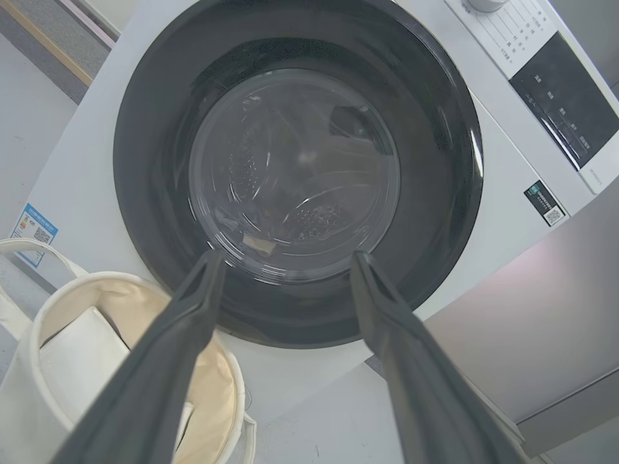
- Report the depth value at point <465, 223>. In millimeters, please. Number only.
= 360
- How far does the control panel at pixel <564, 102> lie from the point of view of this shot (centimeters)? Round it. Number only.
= 33
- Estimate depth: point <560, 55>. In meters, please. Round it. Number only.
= 0.31
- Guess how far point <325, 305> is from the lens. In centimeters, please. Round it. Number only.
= 46
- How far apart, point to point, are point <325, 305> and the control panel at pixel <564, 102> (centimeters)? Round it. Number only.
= 37
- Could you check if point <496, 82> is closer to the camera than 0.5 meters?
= Yes
